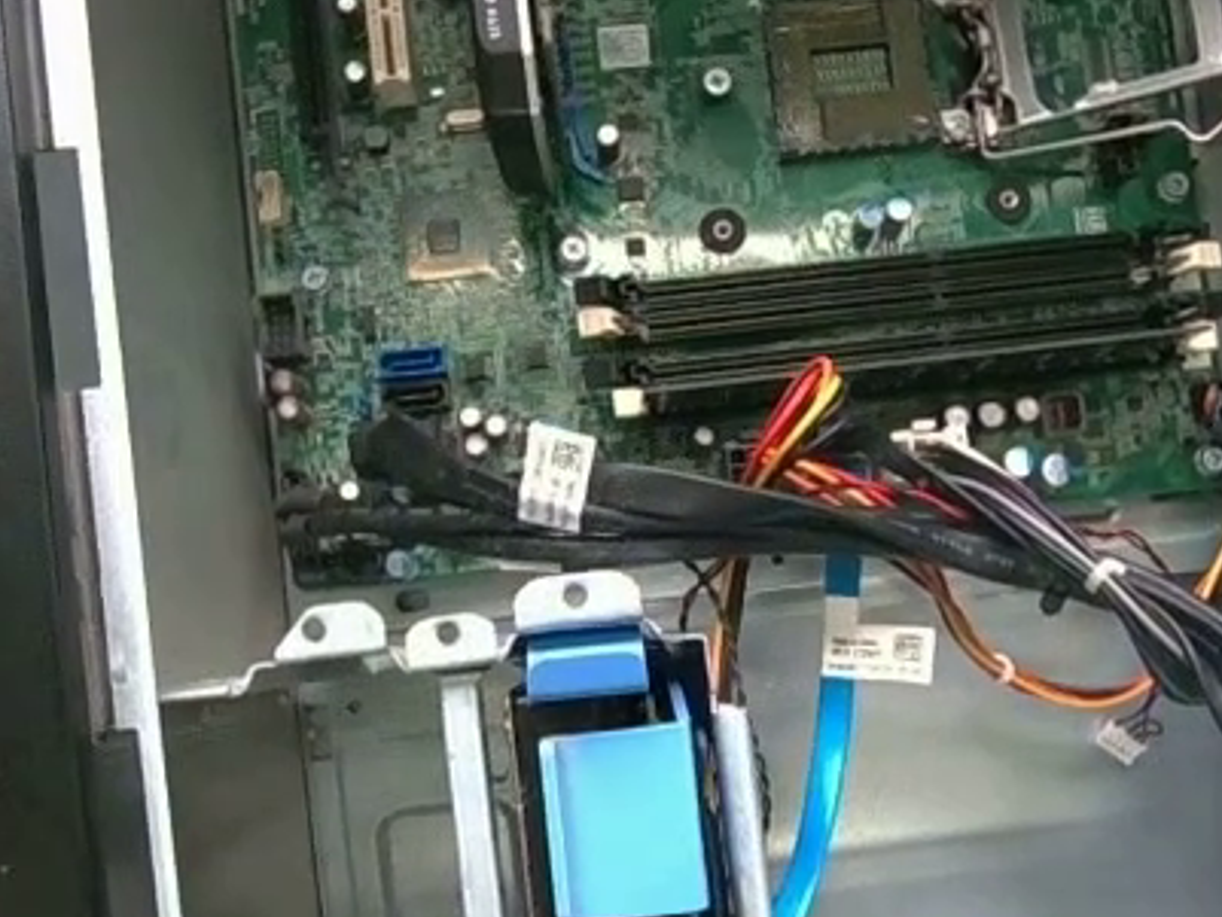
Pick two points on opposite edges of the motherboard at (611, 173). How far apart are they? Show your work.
Physical size: about 24.4 cm
Edge pixels: (248, 173), (1193, 173)
Apparent size = 1193 - 248 = 945 px
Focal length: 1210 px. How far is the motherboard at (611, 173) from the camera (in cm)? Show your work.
Distance = focal length * physical size / apparent size = 1210 * 24.4 / 945 = 31.2 cm
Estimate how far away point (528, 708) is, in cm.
16.8
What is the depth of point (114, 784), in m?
0.153
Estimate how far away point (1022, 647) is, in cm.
31.9
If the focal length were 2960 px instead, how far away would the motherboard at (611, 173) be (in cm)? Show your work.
Distance = focal length * physical size / apparent size = 2960 * 24.4 / 945 = 76.4 cm
